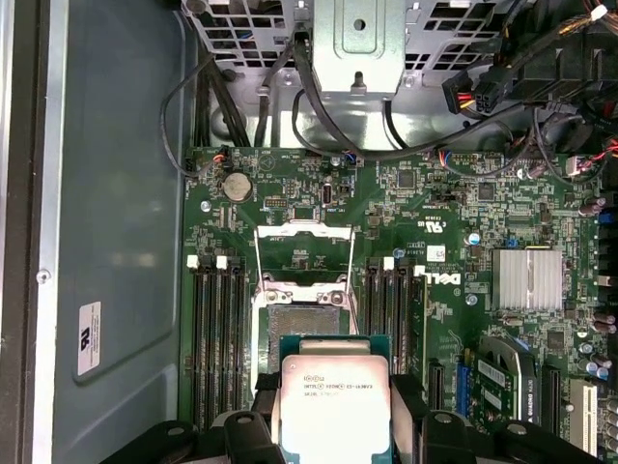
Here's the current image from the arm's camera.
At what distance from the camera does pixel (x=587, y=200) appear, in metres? around 0.273 metres
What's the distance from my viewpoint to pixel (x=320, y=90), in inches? around 7.9 inches
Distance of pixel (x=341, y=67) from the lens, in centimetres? around 19.9 centimetres
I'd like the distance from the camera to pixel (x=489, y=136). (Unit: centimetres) around 28.9 centimetres
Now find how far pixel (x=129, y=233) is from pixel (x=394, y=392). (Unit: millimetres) around 157 millimetres
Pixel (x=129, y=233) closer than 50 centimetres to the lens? yes
